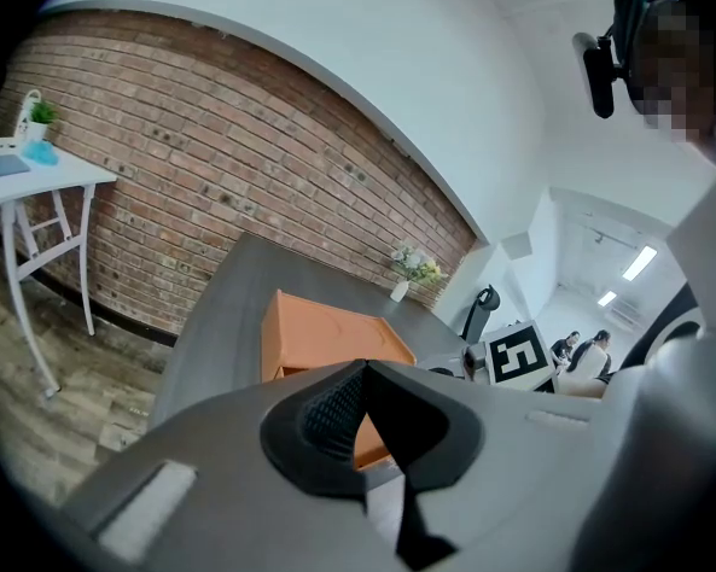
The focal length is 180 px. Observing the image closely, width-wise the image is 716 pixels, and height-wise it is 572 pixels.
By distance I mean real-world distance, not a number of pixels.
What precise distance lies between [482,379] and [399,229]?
0.895 meters

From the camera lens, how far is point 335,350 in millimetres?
247

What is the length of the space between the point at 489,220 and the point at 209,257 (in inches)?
62.65

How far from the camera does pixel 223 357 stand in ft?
0.664

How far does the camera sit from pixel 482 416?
0.047m

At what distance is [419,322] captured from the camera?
0.838m

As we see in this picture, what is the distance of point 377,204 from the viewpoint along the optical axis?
82.9 cm

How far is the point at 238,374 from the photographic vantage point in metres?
0.197

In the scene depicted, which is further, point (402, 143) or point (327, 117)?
point (402, 143)

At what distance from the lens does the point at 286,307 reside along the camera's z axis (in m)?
0.268

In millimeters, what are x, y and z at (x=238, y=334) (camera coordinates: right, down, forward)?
(-184, 77, 250)

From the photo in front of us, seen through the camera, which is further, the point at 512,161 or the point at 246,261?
the point at 512,161

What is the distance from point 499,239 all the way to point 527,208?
0.322 metres

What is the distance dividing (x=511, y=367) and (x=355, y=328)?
24.5 centimetres

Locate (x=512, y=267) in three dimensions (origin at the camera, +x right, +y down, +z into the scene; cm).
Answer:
(174.5, -19.6, 167.5)

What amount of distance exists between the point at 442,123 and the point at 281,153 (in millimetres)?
716

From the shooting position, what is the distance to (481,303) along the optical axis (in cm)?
111.9

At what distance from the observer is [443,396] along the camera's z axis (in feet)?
0.204

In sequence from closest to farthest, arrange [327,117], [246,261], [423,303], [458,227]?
1. [246,261]
2. [327,117]
3. [458,227]
4. [423,303]

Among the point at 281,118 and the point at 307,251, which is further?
the point at 307,251

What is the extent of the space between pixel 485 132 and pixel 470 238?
0.755 m

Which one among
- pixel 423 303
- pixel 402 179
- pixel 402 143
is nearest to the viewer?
pixel 402 143

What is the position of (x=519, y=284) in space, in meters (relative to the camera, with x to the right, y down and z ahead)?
(2.201, -0.002, 1.985)
